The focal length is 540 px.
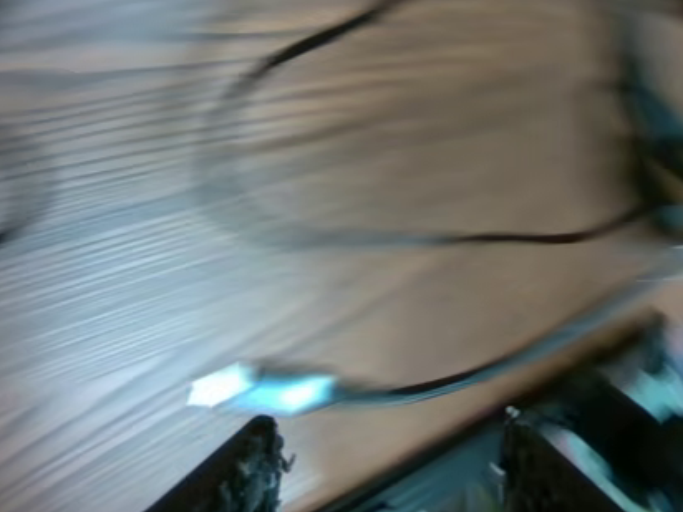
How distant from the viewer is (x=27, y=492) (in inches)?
12.25

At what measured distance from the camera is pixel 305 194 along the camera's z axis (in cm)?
30.7

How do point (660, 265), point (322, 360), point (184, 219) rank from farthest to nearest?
point (660, 265), point (322, 360), point (184, 219)

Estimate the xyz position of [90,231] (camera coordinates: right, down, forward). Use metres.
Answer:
(-0.116, -0.012, 0.264)

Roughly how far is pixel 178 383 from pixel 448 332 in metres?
0.203

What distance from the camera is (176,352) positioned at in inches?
12.38

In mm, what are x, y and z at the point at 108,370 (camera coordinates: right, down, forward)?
(-122, 61, 300)

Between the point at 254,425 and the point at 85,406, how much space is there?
0.253m

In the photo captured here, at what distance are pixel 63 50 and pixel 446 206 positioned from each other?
230 mm

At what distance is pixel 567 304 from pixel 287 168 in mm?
318

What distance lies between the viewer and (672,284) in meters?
0.566

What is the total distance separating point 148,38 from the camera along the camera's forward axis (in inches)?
9.38

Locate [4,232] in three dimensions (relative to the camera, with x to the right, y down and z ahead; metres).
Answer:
(-0.144, -0.010, 0.248)

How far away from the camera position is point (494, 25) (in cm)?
31.2

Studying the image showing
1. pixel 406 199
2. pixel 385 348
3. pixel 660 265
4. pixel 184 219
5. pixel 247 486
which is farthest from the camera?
pixel 660 265

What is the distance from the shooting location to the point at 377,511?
44.7 centimetres

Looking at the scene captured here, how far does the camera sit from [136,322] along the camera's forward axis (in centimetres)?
29.5

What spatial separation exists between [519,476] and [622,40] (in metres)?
0.384

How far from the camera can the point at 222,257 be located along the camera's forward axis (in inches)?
11.85

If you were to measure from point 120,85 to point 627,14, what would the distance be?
0.331 metres

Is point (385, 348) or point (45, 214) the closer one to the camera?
point (45, 214)

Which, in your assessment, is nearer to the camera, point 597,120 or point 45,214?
point 45,214

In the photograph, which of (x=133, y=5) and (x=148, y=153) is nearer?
(x=133, y=5)
